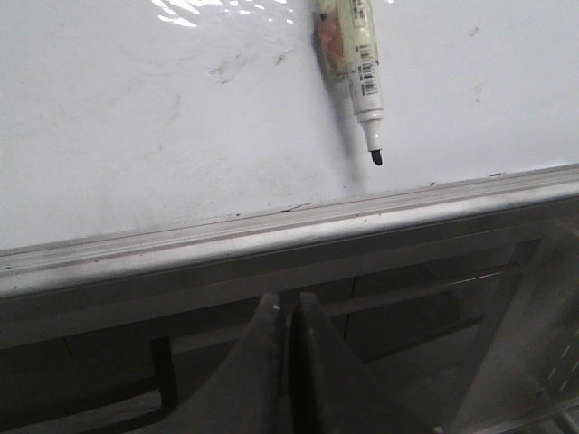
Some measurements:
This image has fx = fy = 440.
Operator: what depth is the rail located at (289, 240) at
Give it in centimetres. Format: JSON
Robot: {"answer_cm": 20.4}
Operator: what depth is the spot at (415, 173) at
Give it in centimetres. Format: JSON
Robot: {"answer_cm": 23.2}
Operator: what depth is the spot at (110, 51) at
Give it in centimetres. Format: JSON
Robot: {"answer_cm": 19.6}
